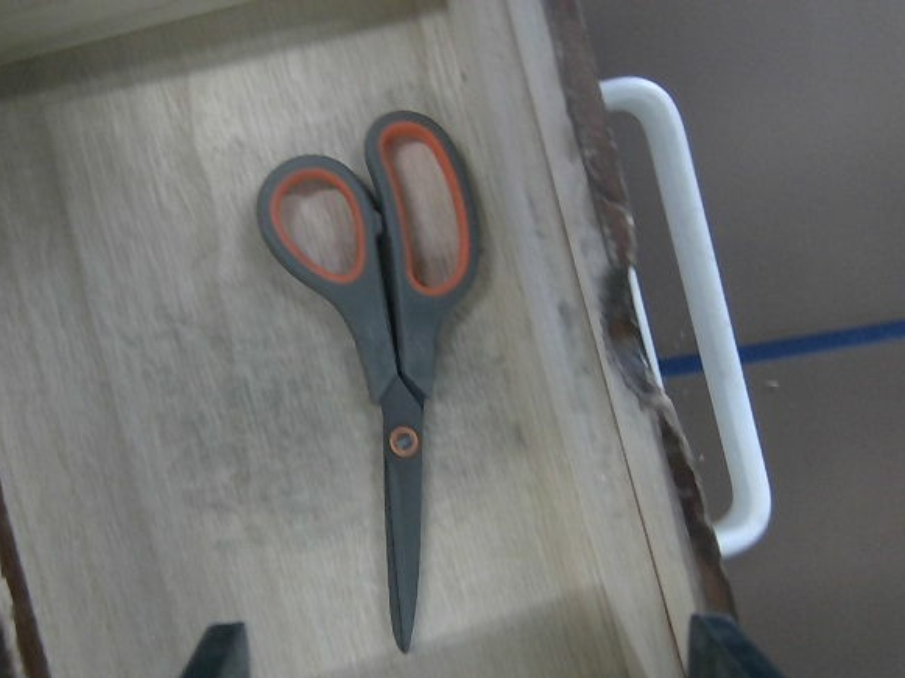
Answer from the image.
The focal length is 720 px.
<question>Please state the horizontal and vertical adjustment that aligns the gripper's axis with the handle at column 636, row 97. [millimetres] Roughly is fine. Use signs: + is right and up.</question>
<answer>61, 140</answer>
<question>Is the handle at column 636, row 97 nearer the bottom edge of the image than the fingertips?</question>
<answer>no</answer>
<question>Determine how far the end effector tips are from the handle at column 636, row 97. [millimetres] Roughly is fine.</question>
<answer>177</answer>
